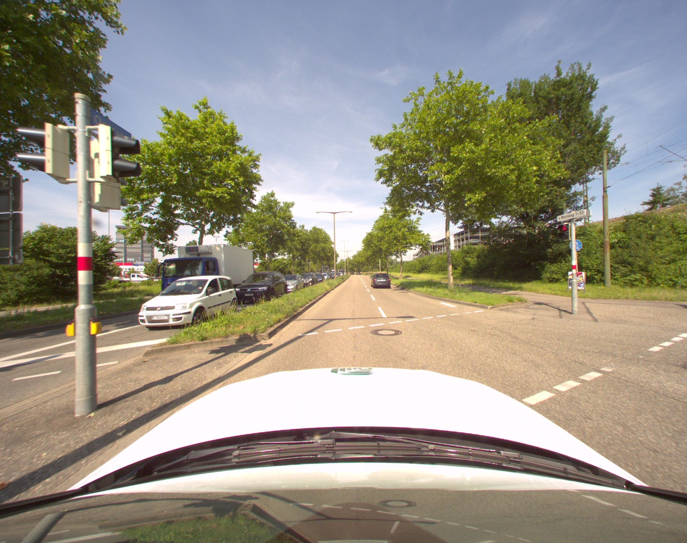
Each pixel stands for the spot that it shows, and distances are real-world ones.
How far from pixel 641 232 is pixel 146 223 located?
33.7 m

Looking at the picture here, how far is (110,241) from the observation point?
19207 millimetres

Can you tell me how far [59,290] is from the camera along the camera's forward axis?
16.6m

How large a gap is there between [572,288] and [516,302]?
7457 millimetres

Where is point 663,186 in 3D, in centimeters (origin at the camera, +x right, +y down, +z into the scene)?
(5127, -1341, 4187)

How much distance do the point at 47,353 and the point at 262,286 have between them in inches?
313

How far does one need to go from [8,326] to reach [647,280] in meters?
27.6

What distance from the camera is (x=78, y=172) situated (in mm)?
2879

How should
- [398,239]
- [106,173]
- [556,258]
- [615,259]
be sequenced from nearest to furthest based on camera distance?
[106,173] < [615,259] < [556,258] < [398,239]

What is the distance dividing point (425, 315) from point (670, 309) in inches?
312

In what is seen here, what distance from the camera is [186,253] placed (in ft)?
47.9

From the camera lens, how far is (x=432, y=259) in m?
60.4

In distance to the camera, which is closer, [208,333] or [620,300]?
[208,333]

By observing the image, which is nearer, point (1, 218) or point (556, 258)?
point (1, 218)

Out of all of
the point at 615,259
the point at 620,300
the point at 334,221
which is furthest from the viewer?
the point at 334,221

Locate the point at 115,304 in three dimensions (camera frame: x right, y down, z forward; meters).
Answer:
(-11.08, 1.61, 12.23)

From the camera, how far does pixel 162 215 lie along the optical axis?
1785 cm

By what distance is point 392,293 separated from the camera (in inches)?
675

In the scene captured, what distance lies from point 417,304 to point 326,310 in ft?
14.0

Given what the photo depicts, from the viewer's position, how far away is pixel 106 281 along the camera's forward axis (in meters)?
18.8

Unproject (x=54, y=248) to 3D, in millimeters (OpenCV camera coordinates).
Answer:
(-18346, -1339, 16043)

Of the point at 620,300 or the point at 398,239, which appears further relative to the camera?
the point at 398,239

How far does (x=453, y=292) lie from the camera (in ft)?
45.3
